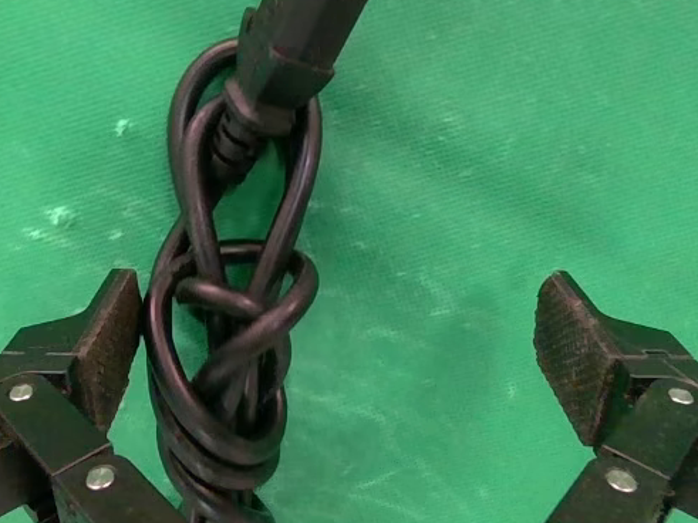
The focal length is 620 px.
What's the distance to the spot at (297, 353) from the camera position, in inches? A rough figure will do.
approx. 8 inches
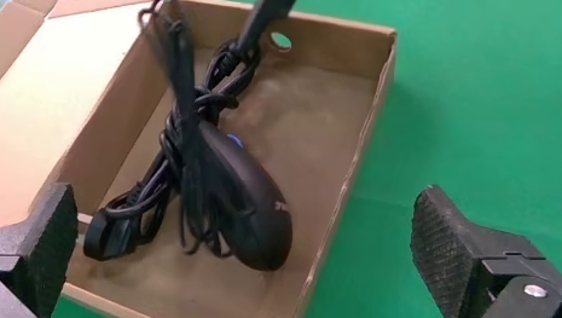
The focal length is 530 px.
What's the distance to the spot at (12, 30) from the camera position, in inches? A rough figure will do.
approx. 19 inches
